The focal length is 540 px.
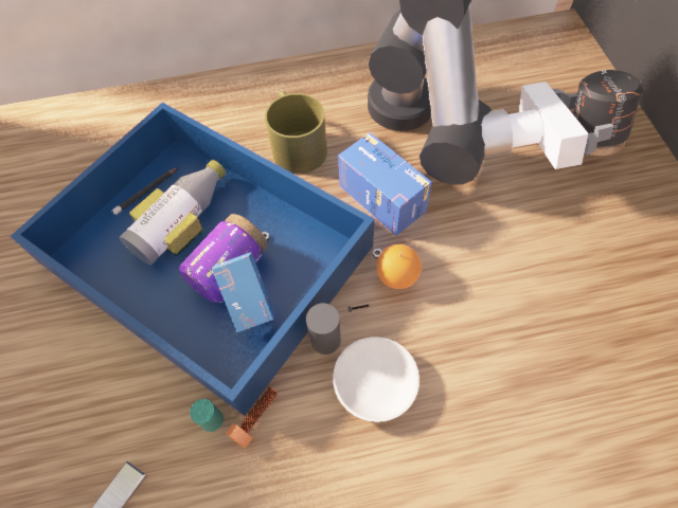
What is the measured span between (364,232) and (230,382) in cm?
26.6

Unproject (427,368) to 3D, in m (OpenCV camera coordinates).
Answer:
(0.116, 0.151, 0.701)

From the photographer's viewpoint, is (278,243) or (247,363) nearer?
(247,363)

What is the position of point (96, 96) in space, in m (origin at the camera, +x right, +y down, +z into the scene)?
(-0.437, -0.284, 0.965)

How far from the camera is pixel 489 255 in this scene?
781 mm

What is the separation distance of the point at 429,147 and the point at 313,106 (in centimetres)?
20.7

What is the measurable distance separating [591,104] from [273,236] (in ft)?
1.605

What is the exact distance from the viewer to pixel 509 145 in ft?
2.510

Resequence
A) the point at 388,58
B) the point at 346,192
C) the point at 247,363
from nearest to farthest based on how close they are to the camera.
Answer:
the point at 247,363 → the point at 388,58 → the point at 346,192

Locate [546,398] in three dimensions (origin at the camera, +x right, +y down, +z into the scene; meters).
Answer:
(0.262, 0.183, 0.678)

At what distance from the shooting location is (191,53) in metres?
1.053

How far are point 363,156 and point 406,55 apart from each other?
15.7 centimetres

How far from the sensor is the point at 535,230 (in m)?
0.800

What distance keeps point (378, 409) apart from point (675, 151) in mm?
633

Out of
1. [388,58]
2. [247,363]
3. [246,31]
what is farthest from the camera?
[246,31]

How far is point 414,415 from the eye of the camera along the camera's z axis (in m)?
0.672

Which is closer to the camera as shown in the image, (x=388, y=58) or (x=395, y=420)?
(x=395, y=420)

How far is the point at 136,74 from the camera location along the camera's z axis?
3.505ft

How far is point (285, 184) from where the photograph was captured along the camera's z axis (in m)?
0.790

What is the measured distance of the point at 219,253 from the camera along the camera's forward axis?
27.84 inches

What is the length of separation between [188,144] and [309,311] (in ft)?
1.325

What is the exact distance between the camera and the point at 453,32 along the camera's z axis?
706 millimetres

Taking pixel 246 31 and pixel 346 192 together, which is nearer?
pixel 346 192
